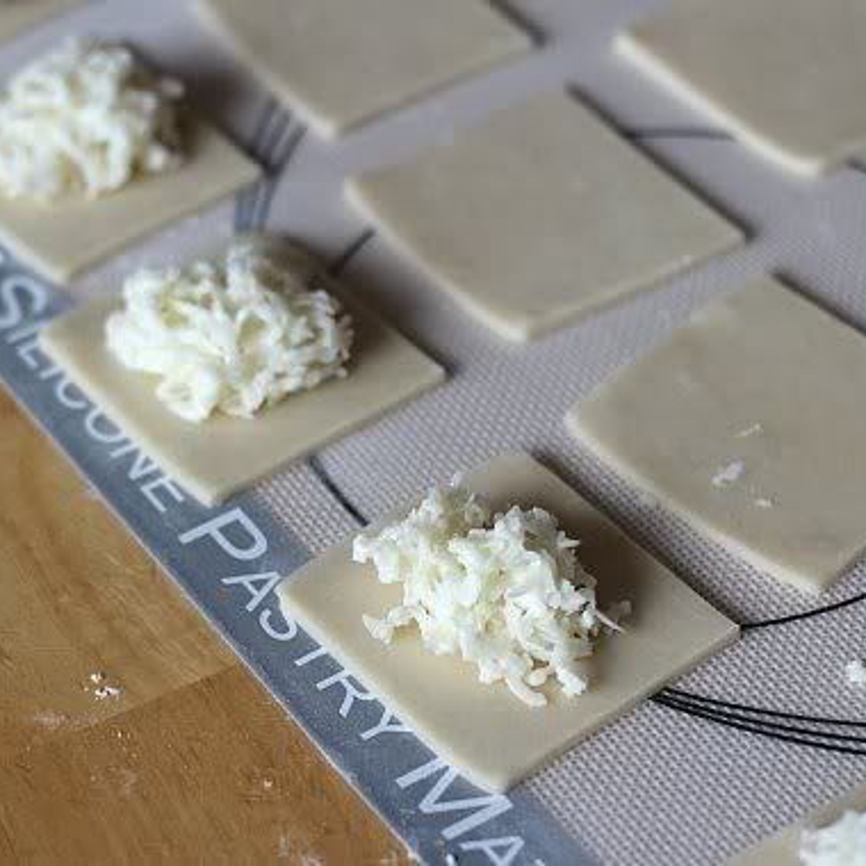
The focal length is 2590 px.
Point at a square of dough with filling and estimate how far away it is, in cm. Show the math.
Position in the image: (493, 709)
Edge pixels: (329, 650), (734, 627)
Size in pixels = √((734 − 329)² + (650 − 627)²) = 406 px
Actual size ≈ 9.3 cm
Distance from the camera = focal length × actual size ÷ size in pixels = 2590 × 9.3 ÷ 406 = 59.3 cm
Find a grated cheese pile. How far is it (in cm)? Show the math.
Position in the image: (491, 591)
Edge pixels: (363, 534), (593, 650)
Size in pixels = √((593 − 363)² + (650 − 534)²) = 258 px
Actual size ≈ 5.8 cm
Distance from the camera = focal length × actual size ÷ size in pixels = 2590 × 5.8 ÷ 258 = 58.2 cm
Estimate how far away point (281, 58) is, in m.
0.76
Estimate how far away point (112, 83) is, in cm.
70.2
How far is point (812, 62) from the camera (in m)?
0.74
